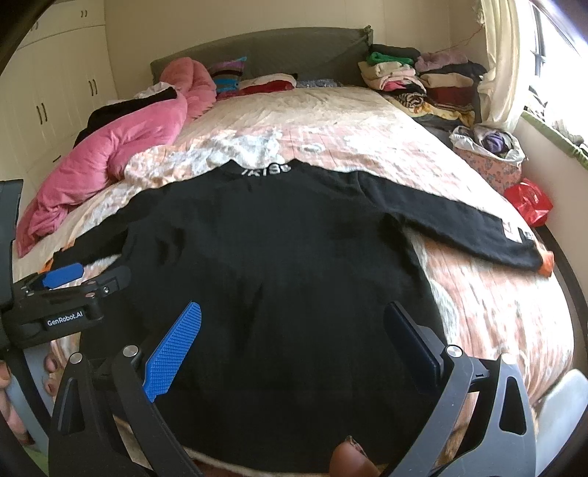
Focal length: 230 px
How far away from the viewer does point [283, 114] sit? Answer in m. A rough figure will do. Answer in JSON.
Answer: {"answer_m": 0.83}
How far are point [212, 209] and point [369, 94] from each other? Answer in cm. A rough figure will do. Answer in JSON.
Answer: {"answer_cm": 136}
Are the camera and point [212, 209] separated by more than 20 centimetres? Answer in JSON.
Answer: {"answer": true}
